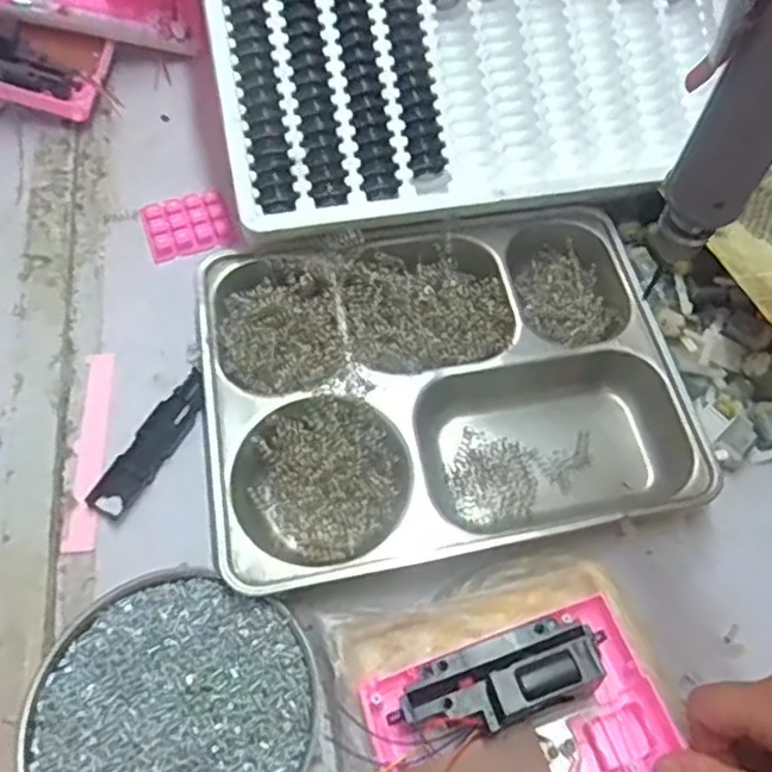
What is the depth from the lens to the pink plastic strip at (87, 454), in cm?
44.2
